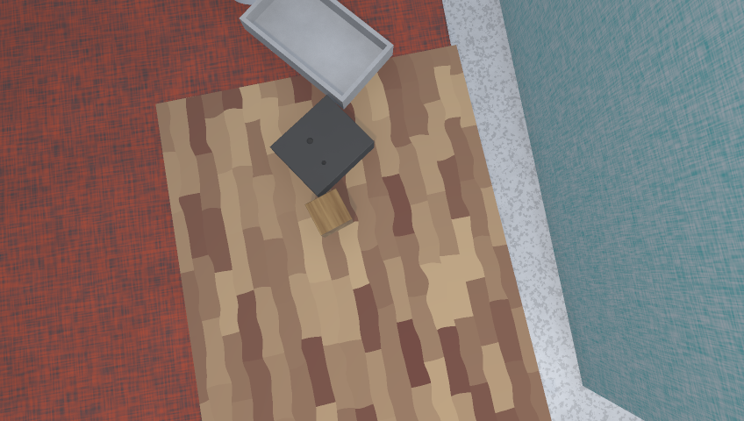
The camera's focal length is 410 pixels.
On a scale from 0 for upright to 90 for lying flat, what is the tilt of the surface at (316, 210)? About 90°.
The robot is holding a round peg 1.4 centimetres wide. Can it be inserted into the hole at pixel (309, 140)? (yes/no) No.
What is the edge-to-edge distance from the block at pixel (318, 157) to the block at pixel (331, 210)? About 0.5 centimetres.
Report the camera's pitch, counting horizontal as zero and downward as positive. About 82°.
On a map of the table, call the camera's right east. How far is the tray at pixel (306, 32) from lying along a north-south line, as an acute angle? About 51°.
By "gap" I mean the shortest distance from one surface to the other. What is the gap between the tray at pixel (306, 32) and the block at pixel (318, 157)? About 0.5 centimetres.
